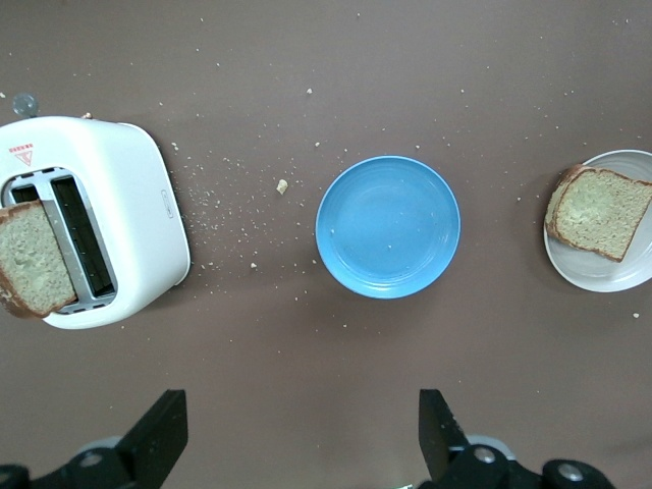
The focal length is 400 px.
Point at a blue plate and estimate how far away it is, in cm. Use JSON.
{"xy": [388, 214], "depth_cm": 55.3}
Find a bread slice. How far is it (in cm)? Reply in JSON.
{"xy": [35, 279], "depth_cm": 37.2}
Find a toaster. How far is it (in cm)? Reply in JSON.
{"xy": [98, 177], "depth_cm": 39.3}
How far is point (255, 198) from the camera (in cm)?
55.5
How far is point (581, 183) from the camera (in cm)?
50.8
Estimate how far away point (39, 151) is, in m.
0.382
